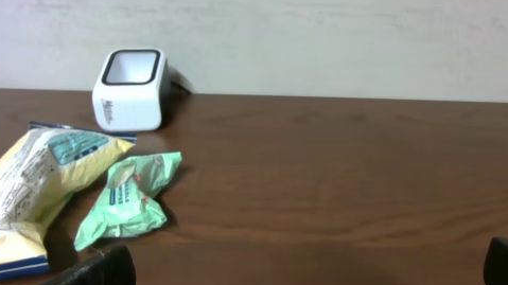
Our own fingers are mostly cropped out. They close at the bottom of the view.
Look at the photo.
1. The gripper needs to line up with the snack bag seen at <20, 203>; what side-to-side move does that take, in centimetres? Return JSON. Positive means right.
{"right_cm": -23.3}
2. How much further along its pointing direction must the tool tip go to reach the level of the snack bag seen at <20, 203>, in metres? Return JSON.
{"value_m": 0.162}
